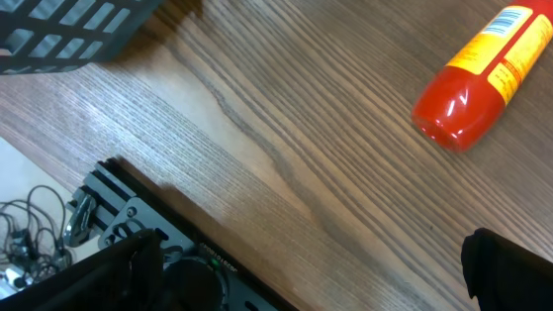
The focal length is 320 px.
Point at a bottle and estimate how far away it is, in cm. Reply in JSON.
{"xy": [465, 98], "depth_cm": 25.1}
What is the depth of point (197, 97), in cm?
31.8
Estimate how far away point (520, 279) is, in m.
0.07
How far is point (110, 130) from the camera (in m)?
0.33
